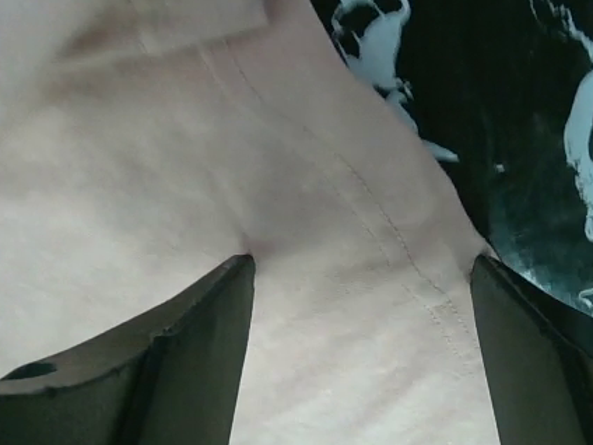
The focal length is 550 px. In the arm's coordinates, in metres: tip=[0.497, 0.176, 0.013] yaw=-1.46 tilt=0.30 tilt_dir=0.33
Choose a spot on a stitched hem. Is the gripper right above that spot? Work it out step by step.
Stitched hem: pixel (404, 249)
Spot straight below the gripper: (362, 263)
Offset right in the picture: about 0.012 m
Offset up in the picture: about 0.006 m
Picture right, in the arm's axes = (cos(yaw), sin(yaw)) = (cos(-1.46), sin(-1.46)) = (0.111, -0.994)
Picture up, in the arm's axes = (-sin(yaw), cos(yaw)) = (0.994, 0.111)
Move = offset right * picture right + offset up * picture up = 0.012 * (0.111, -0.994) + 0.006 * (0.994, 0.111) = (0.007, -0.011) m
Target = tip + move = (0.497, 0.176) + (0.007, -0.011) = (0.504, 0.165) m
Distance to move = sqrt(0.007^2 + (-0.011)^2) = 0.013 m
Lined up (within 0.02 m)? 0.013 < 0.02, so yes
